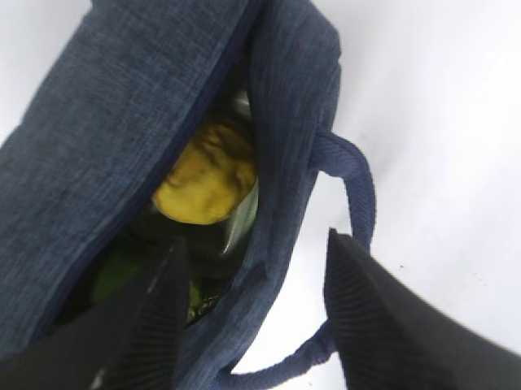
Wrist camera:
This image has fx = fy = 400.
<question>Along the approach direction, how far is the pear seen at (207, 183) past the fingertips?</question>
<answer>9.4 cm in the pointing direction.</answer>
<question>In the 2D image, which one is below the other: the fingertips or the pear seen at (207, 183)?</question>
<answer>The fingertips appear below the pear seen at (207, 183) in the 2D image.</answer>
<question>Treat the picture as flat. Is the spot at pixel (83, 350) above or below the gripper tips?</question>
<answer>The spot at pixel (83, 350) appears below the gripper tips in the picture.</answer>
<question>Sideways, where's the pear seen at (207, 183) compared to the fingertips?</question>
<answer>Looks like 2.5 cm to the left.</answer>
